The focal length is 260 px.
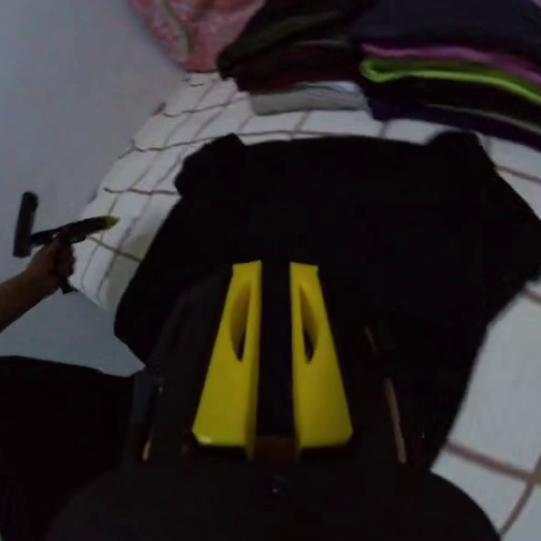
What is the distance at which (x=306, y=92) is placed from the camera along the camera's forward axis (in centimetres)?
64.2

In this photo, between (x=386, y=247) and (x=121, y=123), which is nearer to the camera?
(x=386, y=247)

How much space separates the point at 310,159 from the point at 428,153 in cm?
25.3

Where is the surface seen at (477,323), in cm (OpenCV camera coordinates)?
(30.8, 6.9, 30.4)

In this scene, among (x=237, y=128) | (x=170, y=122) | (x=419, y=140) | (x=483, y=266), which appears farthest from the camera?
(x=170, y=122)

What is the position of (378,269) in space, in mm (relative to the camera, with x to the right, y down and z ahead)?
(176, -4, 402)

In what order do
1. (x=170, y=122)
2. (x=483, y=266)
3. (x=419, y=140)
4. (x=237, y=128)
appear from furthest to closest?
(x=170, y=122), (x=237, y=128), (x=419, y=140), (x=483, y=266)

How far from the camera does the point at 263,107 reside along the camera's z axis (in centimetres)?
77.1

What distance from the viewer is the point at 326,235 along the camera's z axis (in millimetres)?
466

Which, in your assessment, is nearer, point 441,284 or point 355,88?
point 441,284

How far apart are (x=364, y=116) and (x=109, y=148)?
123.3 cm

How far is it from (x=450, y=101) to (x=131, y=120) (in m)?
1.433

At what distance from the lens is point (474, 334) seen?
0.984ft

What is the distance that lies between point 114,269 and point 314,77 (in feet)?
2.857

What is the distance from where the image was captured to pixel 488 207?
356mm

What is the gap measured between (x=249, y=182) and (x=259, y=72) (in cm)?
35.8

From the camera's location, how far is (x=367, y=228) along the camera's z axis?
43.7 cm

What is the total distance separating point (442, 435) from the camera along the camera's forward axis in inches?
10.26

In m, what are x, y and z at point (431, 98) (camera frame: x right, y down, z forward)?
(0.339, -0.384, 0.429)

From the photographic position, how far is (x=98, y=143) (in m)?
1.088

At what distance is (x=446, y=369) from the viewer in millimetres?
299

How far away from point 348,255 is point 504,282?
0.877 ft

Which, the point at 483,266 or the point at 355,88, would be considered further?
the point at 355,88
